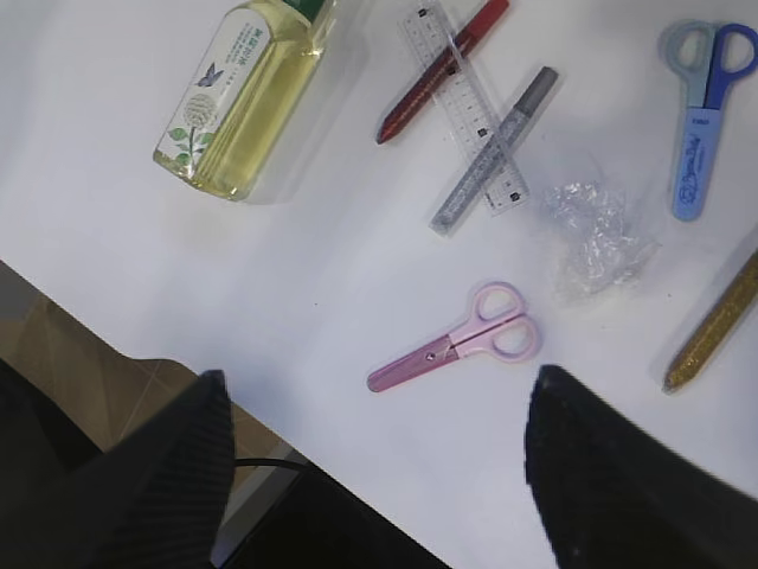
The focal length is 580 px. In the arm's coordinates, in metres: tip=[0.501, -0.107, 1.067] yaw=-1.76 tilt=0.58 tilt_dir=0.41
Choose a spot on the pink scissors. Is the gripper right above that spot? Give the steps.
Pink scissors: pixel (477, 337)
Going straight down, the gripper lands at: (514, 315)
Offset right in the picture ≈ -0.023 m
Offset up in the picture ≈ -0.016 m
Picture right, in the arm's axes = (cos(yaw), sin(yaw)) = (cos(-1.76), sin(-1.76)) = (-0.188, -0.982)
Picture up, in the arm's axes = (-sin(yaw), cos(yaw)) = (0.982, -0.188)
Move = offset right × picture right + offset up × picture up = -0.023 × (-0.188, -0.982) + (-0.016) × (0.982, -0.188) = (-0.011, 0.026) m
Goal = tip + move = (0.501, -0.107) + (-0.011, 0.026) = (0.490, -0.081) m
Distance to move = √((-0.011)² + 0.026²) = 0.028 m
Lined up (within 0.02 m)? 0.028 ≥ 0.02, so no
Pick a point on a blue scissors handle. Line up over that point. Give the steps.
Blue scissors handle: pixel (723, 77)
Going straight down, the gripper lands at: (514, 315)
Offset right in the picture ≈ 0.126 m
Offset up in the picture ≈ 0.145 m
Picture right, in the arm's axes = (cos(yaw), sin(yaw)) = (cos(-1.76), sin(-1.76)) = (-0.188, -0.982)
Picture up, in the arm's axes = (-sin(yaw), cos(yaw)) = (0.982, -0.188)
Move = offset right × picture right + offset up × picture up = 0.126 × (-0.188, -0.982) + 0.145 × (0.982, -0.188) = (0.119, -0.151) m
Goal = tip + move = (0.501, -0.107) + (0.119, -0.151) = (0.620, -0.258) m
Distance to move = √(0.119² + (-0.151)²) = 0.192 m
Lined up already (within 0.02 m)? 0.192 ≥ 0.02, so no
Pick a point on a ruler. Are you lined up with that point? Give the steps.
Ruler: pixel (428, 29)
Going straight down, the gripper lands at: (514, 315)
Offset right in the picture ≈ -0.059 m
Offset up in the picture ≈ 0.203 m
Picture right, in the arm's axes = (cos(yaw), sin(yaw)) = (cos(-1.76), sin(-1.76)) = (-0.188, -0.982)
Picture up, in the arm's axes = (-sin(yaw), cos(yaw)) = (0.982, -0.188)
Move = offset right × picture right + offset up × picture up = -0.059 × (-0.188, -0.982) + 0.203 × (0.982, -0.188) = (0.210, 0.020) m
Goal = tip + move = (0.501, -0.107) + (0.210, 0.020) = (0.711, -0.087) m
Distance to move = √(0.210² + 0.020²) = 0.211 m
Lined up (within 0.02 m)? 0.211 ≥ 0.02, so no
